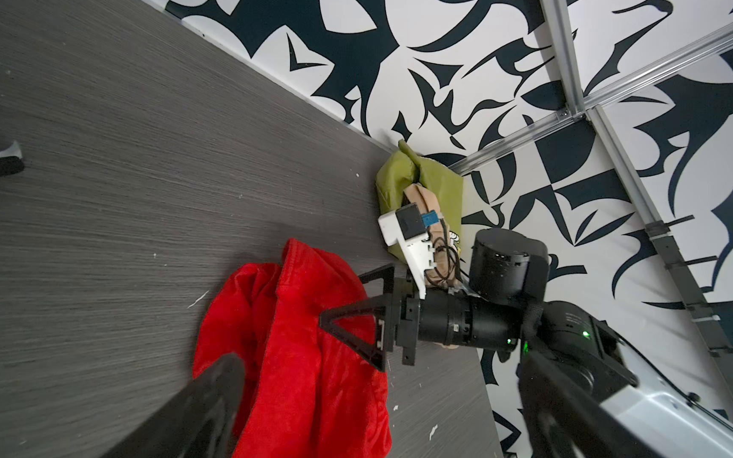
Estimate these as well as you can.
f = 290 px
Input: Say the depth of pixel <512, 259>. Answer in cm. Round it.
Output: I'd estimate 26 centimeters.
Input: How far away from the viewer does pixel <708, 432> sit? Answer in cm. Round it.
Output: About 23 centimeters from the camera.
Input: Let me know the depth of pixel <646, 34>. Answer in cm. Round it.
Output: Estimated at 54 centimeters.
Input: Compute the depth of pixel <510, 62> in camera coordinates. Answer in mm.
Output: It's 562 millimeters away.
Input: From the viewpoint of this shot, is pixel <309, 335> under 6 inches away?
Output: No
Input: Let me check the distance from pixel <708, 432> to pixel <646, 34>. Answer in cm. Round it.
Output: approx 68 centimeters
